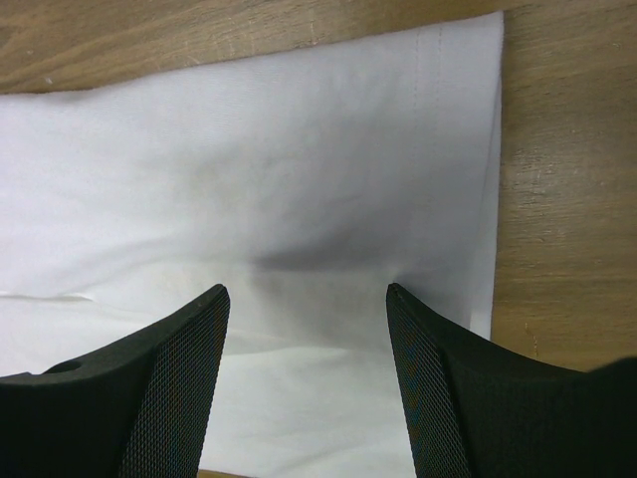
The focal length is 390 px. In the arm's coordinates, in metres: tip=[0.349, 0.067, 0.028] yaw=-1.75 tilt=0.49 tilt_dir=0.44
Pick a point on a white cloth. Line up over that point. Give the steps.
White cloth: pixel (311, 178)
Going straight down, the gripper lands at: (316, 274)
Gap right in the image ≈ 0.000 m
Gap up in the image ≈ 0.041 m
Image right, in the arm's axes = (cos(yaw), sin(yaw)) = (cos(-1.75), sin(-1.75)) = (-0.178, -0.984)
Image up, in the arm's axes = (-sin(yaw), cos(yaw)) = (0.984, -0.178)
Move = gap right * image right + gap up * image up = 0.000 * (-0.178, -0.984) + 0.041 * (0.984, -0.178) = (0.040, -0.007) m
Goal = tip + move = (0.349, 0.067) + (0.040, -0.007) = (0.389, 0.060) m
Length of the move = sqrt(0.040^2 + (-0.007)^2) = 0.041 m
Lined up already (within 0.02 m)? 0.041 >= 0.02, so no
